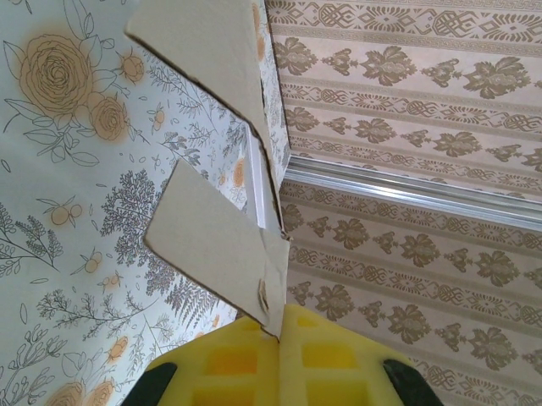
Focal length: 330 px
> which one closer to camera, the spot at (391, 164) or the spot at (516, 68)?
the spot at (516, 68)
> How far does the camera sit from the spot at (309, 216)? No need to be exact. Don't use digits.
seventy centimetres
> Can you tell if the spot at (345, 288) is more than 48 centimetres away from the camera? (Y/N)
Y
> What is the distance between the camera and the spot at (462, 255)? No need to be exact. Don't use digits.
sixty-two centimetres
> Given the spot at (296, 222) and the spot at (127, 14), return the one closer to the camera.
the spot at (127, 14)
> The spot at (127, 14) from the spot at (462, 255), distance? No need to be exact. Don't use digits.
sixty-five centimetres
> Next, the distance between the spot at (309, 216) and the spot at (345, 288). No need to be exact. Don't use digits.
seventeen centimetres
